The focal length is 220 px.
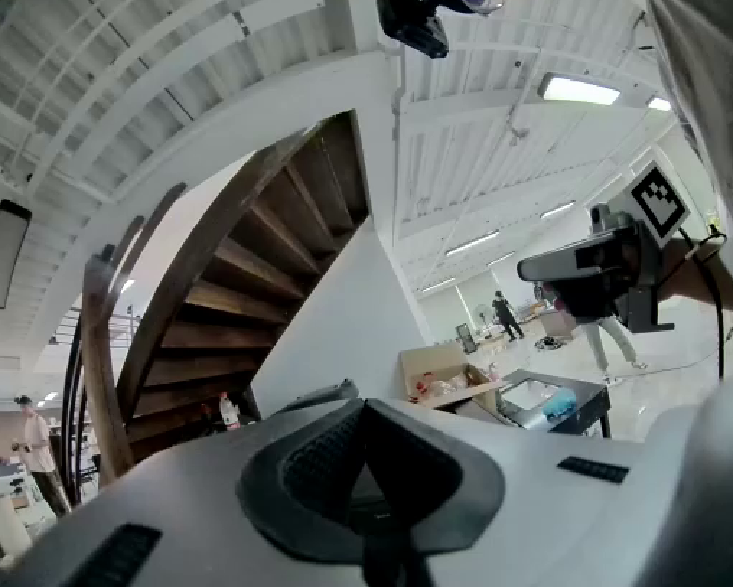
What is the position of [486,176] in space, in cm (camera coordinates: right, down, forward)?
(149.4, -144.9, 230.9)

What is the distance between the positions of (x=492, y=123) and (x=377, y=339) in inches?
88.52

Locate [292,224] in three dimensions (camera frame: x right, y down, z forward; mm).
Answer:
(-512, -479, 1419)

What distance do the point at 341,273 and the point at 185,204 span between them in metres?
1.404

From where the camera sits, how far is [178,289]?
32.27 inches

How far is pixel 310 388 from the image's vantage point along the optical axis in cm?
195.6

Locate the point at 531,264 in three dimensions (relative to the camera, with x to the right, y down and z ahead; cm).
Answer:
(18.3, -3.2, 20.7)

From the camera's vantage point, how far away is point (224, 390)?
1.645 meters

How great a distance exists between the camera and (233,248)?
1045 millimetres

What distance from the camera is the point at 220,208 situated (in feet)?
2.857

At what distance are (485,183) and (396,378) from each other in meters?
2.609

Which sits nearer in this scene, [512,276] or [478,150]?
[478,150]

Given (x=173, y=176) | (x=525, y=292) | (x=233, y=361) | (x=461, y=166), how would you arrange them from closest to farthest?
(x=173, y=176), (x=233, y=361), (x=461, y=166), (x=525, y=292)

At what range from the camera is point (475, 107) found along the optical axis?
1117 mm

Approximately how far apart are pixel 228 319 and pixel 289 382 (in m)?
0.910

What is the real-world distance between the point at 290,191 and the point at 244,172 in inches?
11.11

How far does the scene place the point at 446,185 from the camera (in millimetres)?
2242

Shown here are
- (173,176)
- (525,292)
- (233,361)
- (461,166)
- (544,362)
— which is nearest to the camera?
(173,176)

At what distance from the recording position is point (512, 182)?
262.6 cm

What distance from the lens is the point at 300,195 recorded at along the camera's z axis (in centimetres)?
118.9

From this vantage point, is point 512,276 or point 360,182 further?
point 512,276

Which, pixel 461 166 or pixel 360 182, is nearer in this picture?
pixel 360 182

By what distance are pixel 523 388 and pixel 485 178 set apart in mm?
2415
